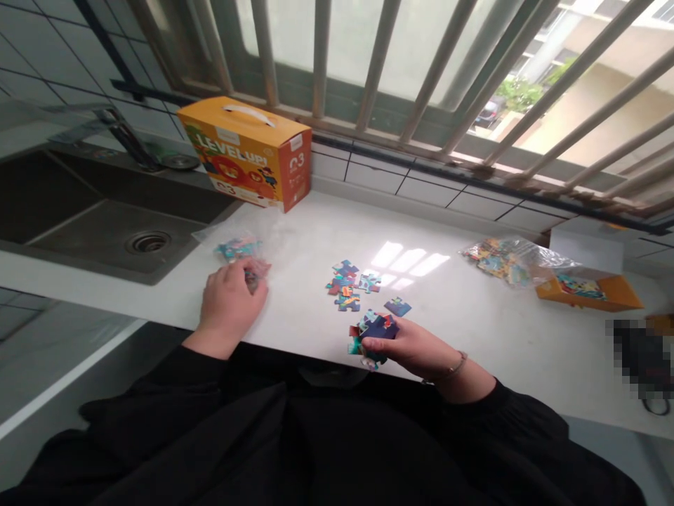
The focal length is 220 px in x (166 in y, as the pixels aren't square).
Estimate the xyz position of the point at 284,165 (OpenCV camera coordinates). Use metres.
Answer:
(-0.099, -0.224, 0.448)

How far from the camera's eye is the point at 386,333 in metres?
0.319

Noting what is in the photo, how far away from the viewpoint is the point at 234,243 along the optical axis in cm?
49.6

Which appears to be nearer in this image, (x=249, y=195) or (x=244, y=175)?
(x=244, y=175)

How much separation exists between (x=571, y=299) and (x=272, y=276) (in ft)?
2.313

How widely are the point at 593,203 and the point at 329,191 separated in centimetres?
63.6

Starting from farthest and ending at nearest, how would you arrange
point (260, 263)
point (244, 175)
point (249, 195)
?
point (249, 195) → point (244, 175) → point (260, 263)

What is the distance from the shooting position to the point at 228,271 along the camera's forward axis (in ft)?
1.241

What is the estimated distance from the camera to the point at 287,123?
43.7cm

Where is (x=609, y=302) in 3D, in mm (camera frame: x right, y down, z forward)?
(670, 161, 487)

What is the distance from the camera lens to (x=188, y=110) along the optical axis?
0.422 metres

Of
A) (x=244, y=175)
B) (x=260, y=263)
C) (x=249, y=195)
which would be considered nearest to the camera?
(x=260, y=263)

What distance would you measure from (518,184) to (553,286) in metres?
0.326

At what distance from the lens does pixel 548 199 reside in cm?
48.6

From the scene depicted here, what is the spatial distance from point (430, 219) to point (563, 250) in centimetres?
34.3

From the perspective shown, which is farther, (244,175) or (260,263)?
(244,175)

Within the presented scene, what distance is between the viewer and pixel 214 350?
314 millimetres

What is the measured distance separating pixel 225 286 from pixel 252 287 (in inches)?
3.23

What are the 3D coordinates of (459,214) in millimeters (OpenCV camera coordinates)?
(345, -145, 602)

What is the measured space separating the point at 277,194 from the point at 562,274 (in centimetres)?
74.4

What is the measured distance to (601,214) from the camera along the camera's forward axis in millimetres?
485

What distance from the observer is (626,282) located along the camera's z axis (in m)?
0.498
